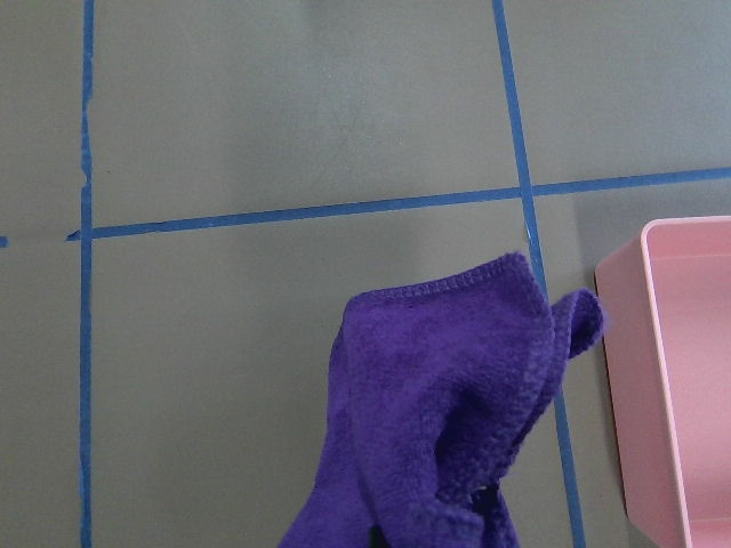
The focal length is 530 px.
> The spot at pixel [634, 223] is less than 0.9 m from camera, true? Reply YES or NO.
YES
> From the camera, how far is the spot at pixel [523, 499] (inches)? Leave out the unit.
17.4
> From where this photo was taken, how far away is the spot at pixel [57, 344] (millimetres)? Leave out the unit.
466
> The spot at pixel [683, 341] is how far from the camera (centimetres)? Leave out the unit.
45.6
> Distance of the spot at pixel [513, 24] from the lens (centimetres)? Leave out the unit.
51.4
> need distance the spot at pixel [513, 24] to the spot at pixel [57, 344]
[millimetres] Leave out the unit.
518
